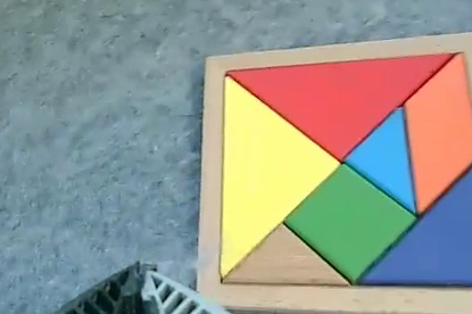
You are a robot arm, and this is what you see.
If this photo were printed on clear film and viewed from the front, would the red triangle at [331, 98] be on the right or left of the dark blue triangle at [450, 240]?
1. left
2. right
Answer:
1
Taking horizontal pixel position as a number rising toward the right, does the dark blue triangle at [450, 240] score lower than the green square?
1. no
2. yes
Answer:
1
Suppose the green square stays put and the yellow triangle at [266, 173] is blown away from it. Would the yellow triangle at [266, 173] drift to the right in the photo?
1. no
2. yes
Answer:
1
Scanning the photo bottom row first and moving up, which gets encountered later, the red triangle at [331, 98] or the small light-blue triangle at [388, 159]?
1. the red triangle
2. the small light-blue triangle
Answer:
1
